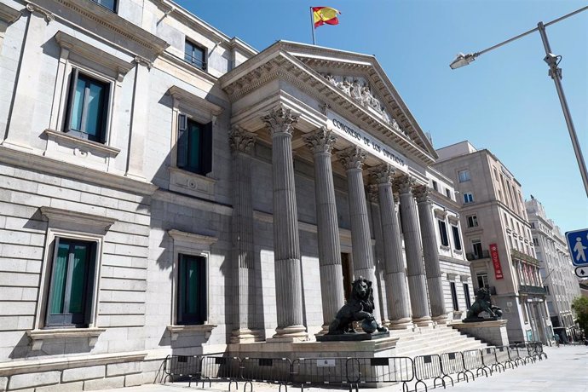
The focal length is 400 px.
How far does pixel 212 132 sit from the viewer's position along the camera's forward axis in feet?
63.0

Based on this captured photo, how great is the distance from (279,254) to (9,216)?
9330 mm

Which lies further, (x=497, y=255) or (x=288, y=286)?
(x=497, y=255)

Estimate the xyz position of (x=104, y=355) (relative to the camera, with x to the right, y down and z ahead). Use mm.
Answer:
(-5966, 5028, 12711)

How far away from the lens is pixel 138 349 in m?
13.8

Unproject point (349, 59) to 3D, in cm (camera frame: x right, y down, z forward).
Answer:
(325, -796, 2352)

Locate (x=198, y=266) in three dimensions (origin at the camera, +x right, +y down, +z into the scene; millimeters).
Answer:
(-4075, 2989, 17172)

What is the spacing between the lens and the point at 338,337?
14578 millimetres

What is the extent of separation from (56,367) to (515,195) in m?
66.6

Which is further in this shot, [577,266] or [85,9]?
[85,9]

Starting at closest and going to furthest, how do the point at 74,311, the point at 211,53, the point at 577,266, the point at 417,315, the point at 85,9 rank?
the point at 577,266
the point at 74,311
the point at 85,9
the point at 211,53
the point at 417,315

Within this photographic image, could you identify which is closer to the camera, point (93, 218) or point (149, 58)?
point (93, 218)

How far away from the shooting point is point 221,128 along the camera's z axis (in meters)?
19.8

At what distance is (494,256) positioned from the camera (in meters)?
50.3

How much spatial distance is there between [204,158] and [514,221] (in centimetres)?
5255

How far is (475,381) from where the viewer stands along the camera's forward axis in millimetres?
14367

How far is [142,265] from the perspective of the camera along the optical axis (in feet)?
48.1

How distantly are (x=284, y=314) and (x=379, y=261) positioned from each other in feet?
46.8

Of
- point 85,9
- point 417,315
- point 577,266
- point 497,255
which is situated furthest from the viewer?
point 497,255

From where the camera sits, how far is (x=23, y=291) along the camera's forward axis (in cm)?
1147

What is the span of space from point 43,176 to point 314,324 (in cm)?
1469

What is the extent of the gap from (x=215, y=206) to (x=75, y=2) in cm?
940

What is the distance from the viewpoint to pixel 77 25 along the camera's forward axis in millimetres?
14680
